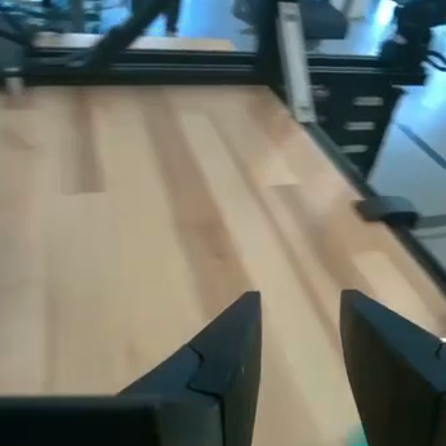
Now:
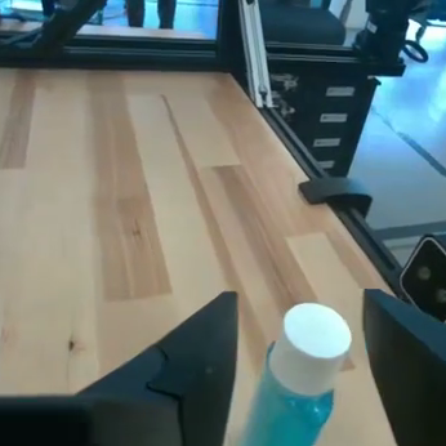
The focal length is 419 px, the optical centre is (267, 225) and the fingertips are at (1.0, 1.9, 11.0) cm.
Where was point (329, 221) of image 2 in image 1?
[386, 238]
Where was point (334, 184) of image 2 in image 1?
[387, 203]
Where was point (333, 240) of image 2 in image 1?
[393, 257]
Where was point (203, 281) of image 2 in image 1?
[289, 302]
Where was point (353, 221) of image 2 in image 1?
[407, 237]
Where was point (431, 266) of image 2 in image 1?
out of view
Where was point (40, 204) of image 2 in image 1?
[129, 228]
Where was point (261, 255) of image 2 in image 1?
[333, 275]
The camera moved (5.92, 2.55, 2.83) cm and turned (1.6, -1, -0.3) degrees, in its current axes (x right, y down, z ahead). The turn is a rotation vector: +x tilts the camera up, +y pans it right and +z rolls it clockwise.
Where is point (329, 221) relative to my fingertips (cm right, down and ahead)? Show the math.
In image 1: (386, 238)
Lens distortion: small
Corrected for the turn = (386, 238) rotated by (-1.6, 1, 0.3) degrees = (394, 250)
Disparity in x = 394 - 329 = 65 px
Pixels from centre = 394 - 267 = 127 px
Depth = (focal length · move right - pixels from centre · move ahead) / disparity = (419 · 5.92 - 127 · 2.83) / 65 = (2480.48 - 359.41) / 65 = 2121.07 / 65 = 32.6 cm
Right of the camera = (x - centre x) · depth / focal length = (329 - 267) · 32.6 / 419 = 4.8 cm
Down from the camera = (y - centre y) · depth / focal length = (221 - 225) · 32.6 / 419 = -0.3 cm
Offset = (right, down, depth) - fingertips = (4.8, -0.3, 32.6) - (1.0, 1.9, 11.0) = (3.8, -2.2, 21.6) cm
Between the fingers? no
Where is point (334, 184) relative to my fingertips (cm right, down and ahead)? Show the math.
In image 1: (387, 203)
Lens distortion: small
Corrected for the turn = (387, 203) rotated by (-1.6, 1, 0.3) degrees = (395, 215)
Disparity in x = 395 - 334 = 61 px
Pixels from centre = 395 - 267 = 128 px
Depth = (focal length · move right - pixels from centre · move ahead) / disparity = (419 · 5.92 - 128 · 2.83) / 61 = (2480.48 - 362.24) / 61 = 2118.24 / 61 = 34.7 cm
Right of the camera = (x - centre x) · depth / focal length = (334 - 267) · 34.7 / 419 = 5.5 cm
Down from the camera = (y - centre y) · depth / focal length = (184 - 225) · 34.7 / 419 = -3.4 cm
Offset = (right, down, depth) - fingertips = (5.5, -3.4, 34.7) - (1.0, 1.9, 11.0) = (4.5, -5.3, 23.7) cm
Between the fingers? no
